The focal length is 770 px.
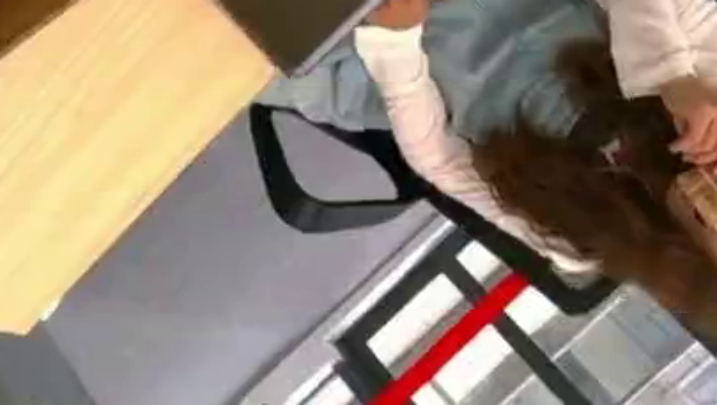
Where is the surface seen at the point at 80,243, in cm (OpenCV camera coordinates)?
(-24.0, 3.6, 66.2)

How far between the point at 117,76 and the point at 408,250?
2.691m

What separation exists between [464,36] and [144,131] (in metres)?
0.464

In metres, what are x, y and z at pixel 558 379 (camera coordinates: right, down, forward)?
(0.779, 0.691, 2.931)

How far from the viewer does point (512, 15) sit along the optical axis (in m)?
0.931

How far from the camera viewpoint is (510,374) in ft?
9.859

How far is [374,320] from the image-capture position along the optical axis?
129.20 inches

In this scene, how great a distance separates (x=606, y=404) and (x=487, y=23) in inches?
90.20

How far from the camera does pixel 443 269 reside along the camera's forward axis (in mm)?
3226

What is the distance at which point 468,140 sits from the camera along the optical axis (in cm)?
98.0

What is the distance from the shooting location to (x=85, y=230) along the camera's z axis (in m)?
0.656

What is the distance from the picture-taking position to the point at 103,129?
57.3cm

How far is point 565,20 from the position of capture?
927 mm

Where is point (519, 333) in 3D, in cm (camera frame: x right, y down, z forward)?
(64.4, 52.6, 302.6)

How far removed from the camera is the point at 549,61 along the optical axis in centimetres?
93.3
